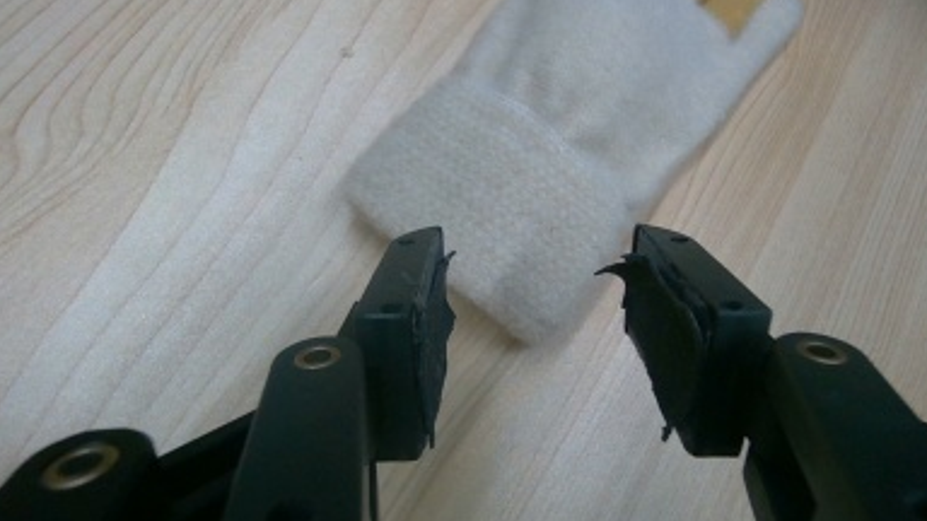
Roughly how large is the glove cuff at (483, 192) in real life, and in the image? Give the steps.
Physical size ≈ 7.2 cm
Edges: (395, 123), (590, 277)
Apparent size = √((590 - 395)² + (277 - 123)²) = 248 px
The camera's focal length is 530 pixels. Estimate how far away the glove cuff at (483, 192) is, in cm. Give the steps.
Distance from the camera = focal length × physical size / apparent size = 530 × 7.2 / 248 = 15.4 cm
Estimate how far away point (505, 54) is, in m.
0.165
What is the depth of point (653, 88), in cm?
16.4
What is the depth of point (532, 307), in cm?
14.4
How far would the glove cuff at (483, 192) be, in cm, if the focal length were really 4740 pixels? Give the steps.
Distance from the camera = focal length × physical size / apparent size = 4740 × 7.2 / 248 = 137.6 cm
